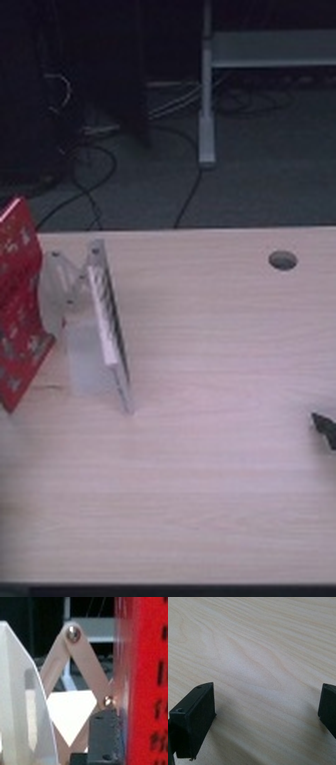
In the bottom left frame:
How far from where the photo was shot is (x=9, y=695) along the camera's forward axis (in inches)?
8.23

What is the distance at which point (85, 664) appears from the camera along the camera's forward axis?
0.222m

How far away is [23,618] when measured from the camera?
5.247 ft

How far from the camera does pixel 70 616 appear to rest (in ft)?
6.318

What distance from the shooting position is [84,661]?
0.221 m

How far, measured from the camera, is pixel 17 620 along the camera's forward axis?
1.620 m

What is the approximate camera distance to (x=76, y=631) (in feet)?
0.696

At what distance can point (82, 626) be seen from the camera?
1920mm

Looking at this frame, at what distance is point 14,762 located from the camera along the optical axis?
230 millimetres
